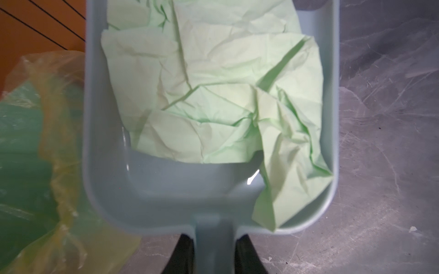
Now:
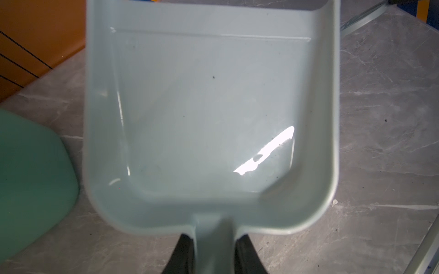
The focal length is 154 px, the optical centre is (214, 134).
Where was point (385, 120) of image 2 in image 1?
out of view
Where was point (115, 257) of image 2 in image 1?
hidden
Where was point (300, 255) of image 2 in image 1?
[364, 264]
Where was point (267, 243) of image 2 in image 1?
[332, 247]
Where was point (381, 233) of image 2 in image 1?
out of view
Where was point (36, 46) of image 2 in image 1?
hidden
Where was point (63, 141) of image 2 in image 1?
hidden
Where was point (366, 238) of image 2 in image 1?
out of view
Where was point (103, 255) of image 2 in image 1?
hidden
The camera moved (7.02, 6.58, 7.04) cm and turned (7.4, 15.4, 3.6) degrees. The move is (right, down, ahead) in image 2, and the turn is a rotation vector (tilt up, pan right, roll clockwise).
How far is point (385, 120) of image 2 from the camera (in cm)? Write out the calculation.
Match in image 1: out of view, so can't triangulate
Estimated depth ≈ 29.9 cm
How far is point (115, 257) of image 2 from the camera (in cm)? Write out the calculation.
Match in image 1: hidden, so can't triangulate
Estimated depth ≈ 24.5 cm
